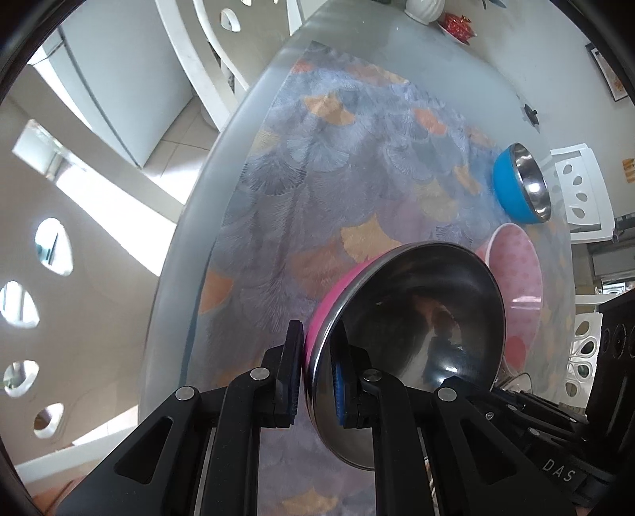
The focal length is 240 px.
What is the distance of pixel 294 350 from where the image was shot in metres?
0.091

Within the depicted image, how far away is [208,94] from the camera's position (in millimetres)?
223

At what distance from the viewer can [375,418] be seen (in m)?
0.064

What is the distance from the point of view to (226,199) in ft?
0.556

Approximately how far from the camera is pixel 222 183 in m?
0.171

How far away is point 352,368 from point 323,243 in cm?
11.6

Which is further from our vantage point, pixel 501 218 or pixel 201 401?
pixel 501 218

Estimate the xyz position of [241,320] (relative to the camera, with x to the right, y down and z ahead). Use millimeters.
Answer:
(-51, 38, 161)

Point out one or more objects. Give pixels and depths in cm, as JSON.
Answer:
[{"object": "desk", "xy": [278, 167], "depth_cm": 18.2}, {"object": "pink steel-lined bowl", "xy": [405, 341], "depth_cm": 14.3}]

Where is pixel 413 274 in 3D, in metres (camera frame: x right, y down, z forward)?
(0.056, 0.005, 0.131)

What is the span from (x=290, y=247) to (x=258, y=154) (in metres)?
0.083

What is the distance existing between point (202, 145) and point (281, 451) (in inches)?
42.49

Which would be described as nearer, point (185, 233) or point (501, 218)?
point (185, 233)

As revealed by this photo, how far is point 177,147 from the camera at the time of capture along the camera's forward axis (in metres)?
0.845

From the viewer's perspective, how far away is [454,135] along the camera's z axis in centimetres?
25.5

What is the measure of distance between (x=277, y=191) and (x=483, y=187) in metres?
0.266

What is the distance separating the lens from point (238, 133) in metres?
0.182

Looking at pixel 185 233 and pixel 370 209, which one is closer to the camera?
pixel 185 233
